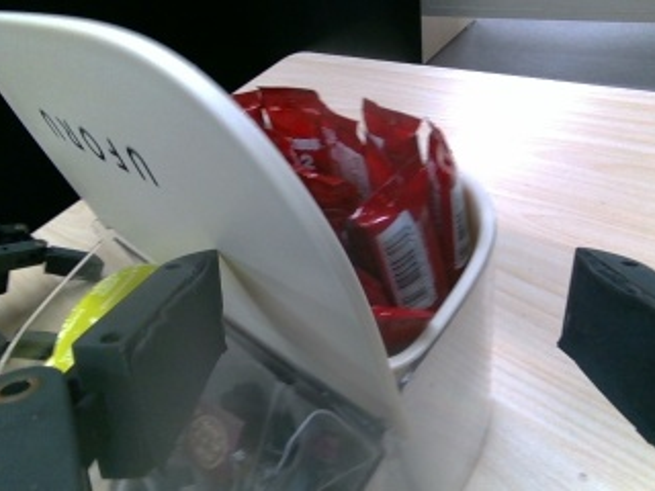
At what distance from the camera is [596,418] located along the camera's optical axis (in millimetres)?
201

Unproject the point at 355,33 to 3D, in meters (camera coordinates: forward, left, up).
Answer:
(1.160, -0.074, 0.556)

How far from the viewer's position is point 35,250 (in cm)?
35.3

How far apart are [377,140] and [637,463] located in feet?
0.59

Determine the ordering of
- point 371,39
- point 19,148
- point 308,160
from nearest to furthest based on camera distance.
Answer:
1. point 308,160
2. point 19,148
3. point 371,39

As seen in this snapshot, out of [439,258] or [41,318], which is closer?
[439,258]

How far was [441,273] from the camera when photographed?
5.18 inches

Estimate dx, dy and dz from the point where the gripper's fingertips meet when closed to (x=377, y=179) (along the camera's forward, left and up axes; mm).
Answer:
(25, 0, 27)

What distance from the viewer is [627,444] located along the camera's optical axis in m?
0.19

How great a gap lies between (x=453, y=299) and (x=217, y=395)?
0.261ft

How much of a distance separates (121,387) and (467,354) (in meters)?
0.10

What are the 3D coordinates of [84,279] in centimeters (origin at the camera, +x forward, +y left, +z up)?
(38.2, 20.1, -2.8)

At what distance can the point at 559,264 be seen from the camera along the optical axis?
0.26 meters

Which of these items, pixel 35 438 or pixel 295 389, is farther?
pixel 295 389

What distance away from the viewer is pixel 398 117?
0.13 m

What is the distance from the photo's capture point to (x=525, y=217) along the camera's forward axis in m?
0.30

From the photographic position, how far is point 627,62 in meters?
1.39

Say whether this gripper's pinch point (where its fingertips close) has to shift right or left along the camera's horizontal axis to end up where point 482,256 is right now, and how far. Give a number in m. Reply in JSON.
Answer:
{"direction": "right", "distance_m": 0.025}

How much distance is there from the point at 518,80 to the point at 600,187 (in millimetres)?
168

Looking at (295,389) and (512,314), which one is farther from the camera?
(512,314)

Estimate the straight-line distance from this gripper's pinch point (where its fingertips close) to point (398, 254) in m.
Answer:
0.006

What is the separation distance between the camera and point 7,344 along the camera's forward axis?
29.3cm

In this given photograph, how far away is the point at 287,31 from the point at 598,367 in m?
1.09

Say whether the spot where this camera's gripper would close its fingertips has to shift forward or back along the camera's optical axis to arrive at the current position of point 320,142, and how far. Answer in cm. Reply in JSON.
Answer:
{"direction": "forward", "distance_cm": 5.6}

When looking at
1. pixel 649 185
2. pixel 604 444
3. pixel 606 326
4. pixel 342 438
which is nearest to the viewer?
pixel 606 326

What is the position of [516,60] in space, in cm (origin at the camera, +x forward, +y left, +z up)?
(158.2, -69.5, 68.0)

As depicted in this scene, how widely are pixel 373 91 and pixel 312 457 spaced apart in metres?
0.42
